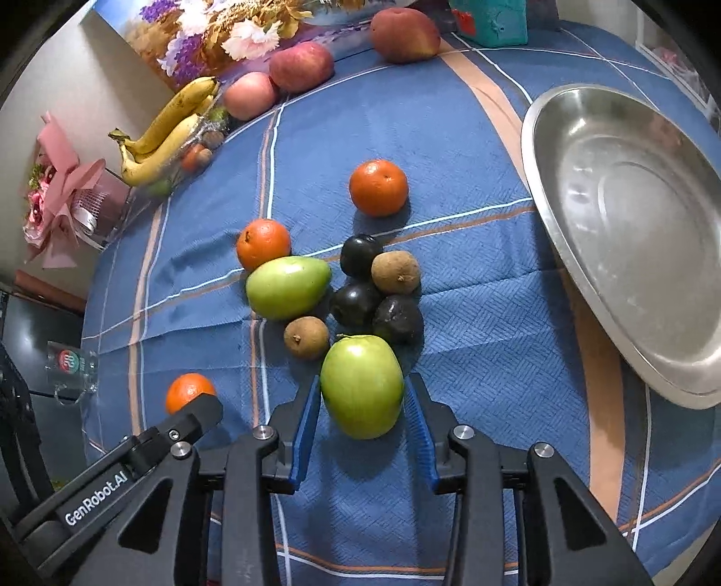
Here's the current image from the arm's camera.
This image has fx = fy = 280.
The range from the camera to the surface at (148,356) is 24.3cm.
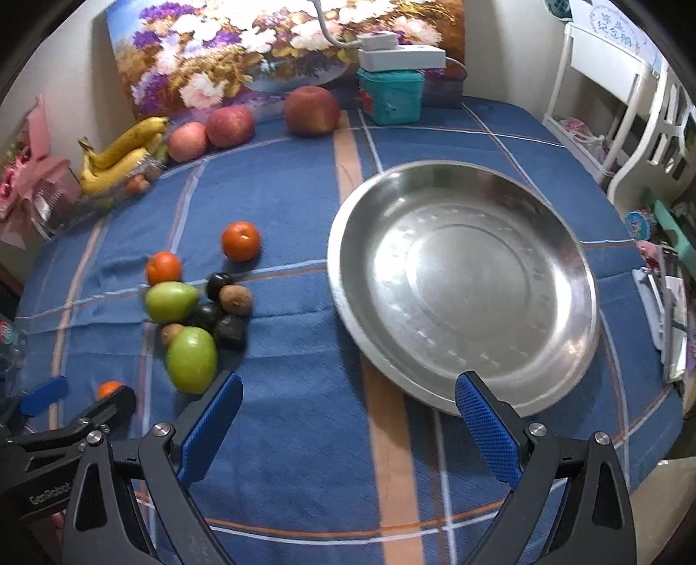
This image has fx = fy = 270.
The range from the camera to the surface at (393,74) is 25.7cm.
